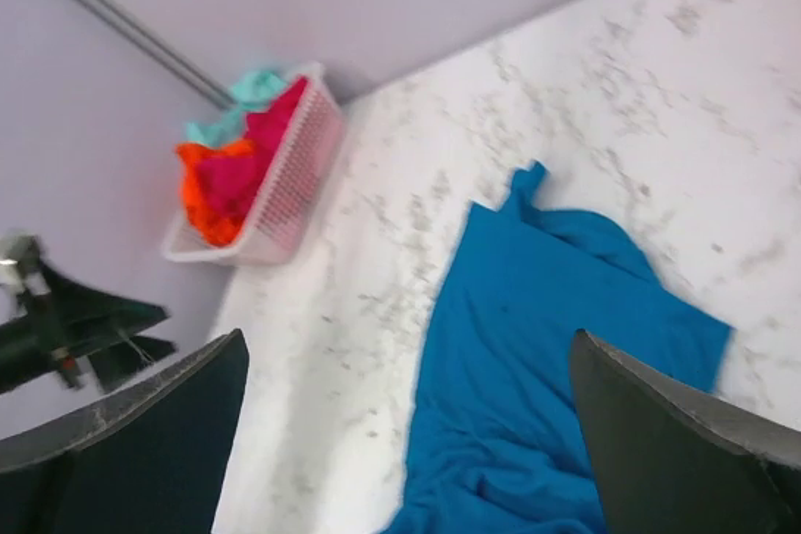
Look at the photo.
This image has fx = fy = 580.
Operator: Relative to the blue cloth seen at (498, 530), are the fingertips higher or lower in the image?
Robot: higher
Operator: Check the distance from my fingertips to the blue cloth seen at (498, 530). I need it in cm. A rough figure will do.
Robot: 36 centimeters
